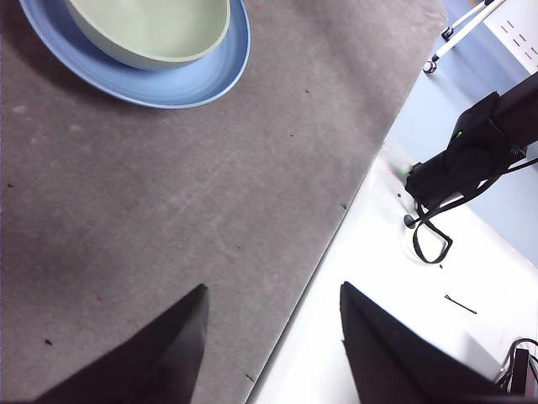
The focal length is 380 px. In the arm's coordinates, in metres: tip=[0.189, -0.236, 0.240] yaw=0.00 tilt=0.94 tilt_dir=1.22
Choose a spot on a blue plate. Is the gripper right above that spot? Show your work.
Blue plate: pixel (197, 83)
Where the gripper would land: (159, 364)
Error right in the image ≈ -0.001 m
Error up in the image ≈ 0.277 m
Image right, in the arm's axes = (cos(yaw), sin(yaw)) = (cos(0.00), sin(0.00)) = (1.000, 0.000)
Image up, in the arm's axes = (-sin(yaw), cos(yaw)) = (0.000, 1.000)
Move = error right × image right + error up × image up = -0.001 × (1.000, 0.000) + 0.277 × (0.000, 1.000) = (-0.001, 0.277) m
Target = tip + move = (0.189, -0.236) + (-0.001, 0.277) = (0.188, 0.041) m
Length of the move = √((-0.001)² + 0.277²) = 0.277 m
Lined up (within 0.02 m)? 0.277 ≥ 0.02, so no
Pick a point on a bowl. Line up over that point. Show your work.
Bowl: pixel (146, 34)
Where the gripper would land: (159, 364)
Error right in the image ≈ -0.060 m
Error up in the image ≈ 0.317 m
Image right, in the arm's axes = (cos(yaw), sin(yaw)) = (cos(0.00), sin(0.00)) = (1.000, 0.000)
Image up, in the arm's axes = (-sin(yaw), cos(yaw)) = (0.000, 1.000)
Move = error right × image right + error up × image up = -0.060 × (1.000, 0.000) + 0.317 × (0.000, 1.000) = (-0.060, 0.317) m
Target = tip + move = (0.189, -0.236) + (-0.060, 0.317) = (0.129, 0.081) m
Length of the move = √((-0.060)² + 0.317²) = 0.323 m
Lined up before moving (within 0.02 m)? 0.323 ≥ 0.02, so no
